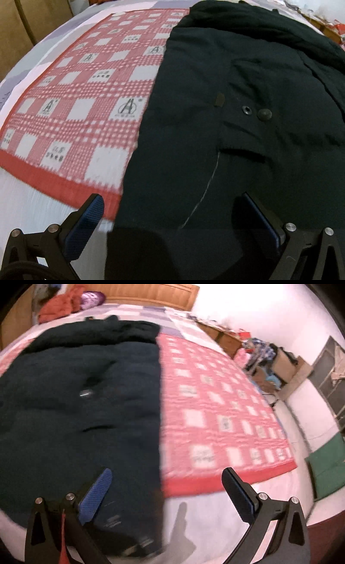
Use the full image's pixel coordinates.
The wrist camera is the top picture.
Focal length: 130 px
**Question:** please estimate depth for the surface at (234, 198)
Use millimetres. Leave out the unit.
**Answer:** 94

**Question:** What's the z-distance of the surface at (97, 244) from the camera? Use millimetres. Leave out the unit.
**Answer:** 85

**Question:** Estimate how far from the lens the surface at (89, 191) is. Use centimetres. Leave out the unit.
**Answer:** 10.9

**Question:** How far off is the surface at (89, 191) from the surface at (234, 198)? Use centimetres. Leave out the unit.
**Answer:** 13.0

